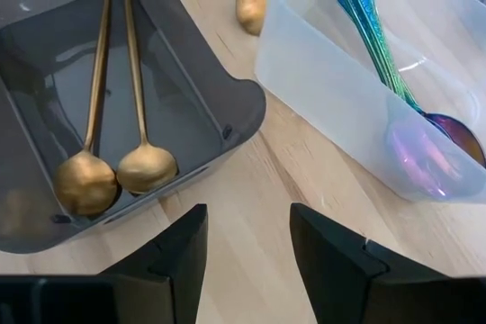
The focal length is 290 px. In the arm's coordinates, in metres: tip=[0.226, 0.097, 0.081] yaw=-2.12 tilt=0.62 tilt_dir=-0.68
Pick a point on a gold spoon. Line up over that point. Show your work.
Gold spoon: at (148, 166)
Spot straight below the gripper: (228, 226)
Error right in the picture ≈ -0.052 m
Error up in the picture ≈ 0.036 m
Picture right, in the arm's axes = (cos(yaw), sin(yaw)) = (cos(-2.12), sin(-2.12)) = (-0.522, -0.853)
Picture up, in the arm's axes = (-sin(yaw), cos(yaw)) = (0.853, -0.522)
Move = error right · picture right + error up · picture up = -0.052 · (-0.522, -0.853) + 0.036 · (0.853, -0.522) = (0.058, 0.026) m
Target = tip + move = (0.226, 0.097) + (0.058, 0.026) = (0.284, 0.123) m
Distance to move = √(0.058² + 0.026²) = 0.064 m
Lined up before the move (within 0.02 m)? 0.064 ≥ 0.02, so no
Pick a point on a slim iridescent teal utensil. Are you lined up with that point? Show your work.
Slim iridescent teal utensil: at (382, 63)
Spot straight below the gripper: (228, 226)
Error right in the picture ≈ 0.119 m
Error up in the picture ≈ 0.123 m
Picture right, in the arm's axes = (cos(yaw), sin(yaw)) = (cos(-2.12), sin(-2.12)) = (-0.522, -0.853)
Picture up, in the arm's axes = (-sin(yaw), cos(yaw)) = (0.853, -0.522)
Move = error right · picture right + error up · picture up = 0.119 · (-0.522, -0.853) + 0.123 · (0.853, -0.522) = (0.043, -0.166) m
Target = tip + move = (0.226, 0.097) + (0.043, -0.166) = (0.269, -0.069) m
Distance to move = √(0.043² + (-0.166)²) = 0.171 m
Lined up (within 0.02 m)? 0.171 ≥ 0.02, so no
